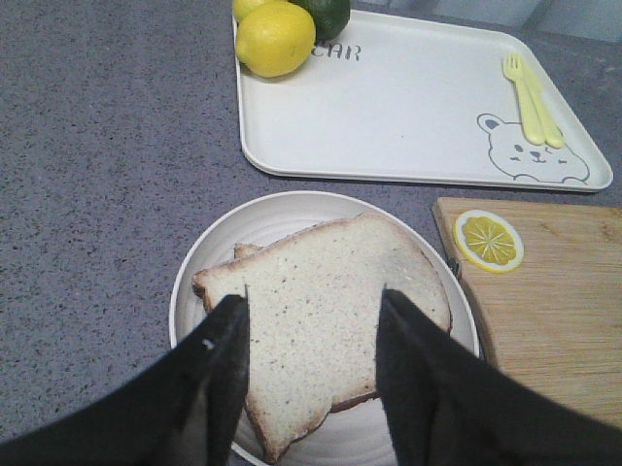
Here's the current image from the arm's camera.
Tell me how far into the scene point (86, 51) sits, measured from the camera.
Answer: 0.439 m
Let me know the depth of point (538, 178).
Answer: 0.472 m
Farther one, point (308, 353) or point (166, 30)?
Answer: Point (166, 30)
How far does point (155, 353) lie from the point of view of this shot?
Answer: 0.291 m
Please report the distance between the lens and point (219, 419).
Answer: 0.087 m
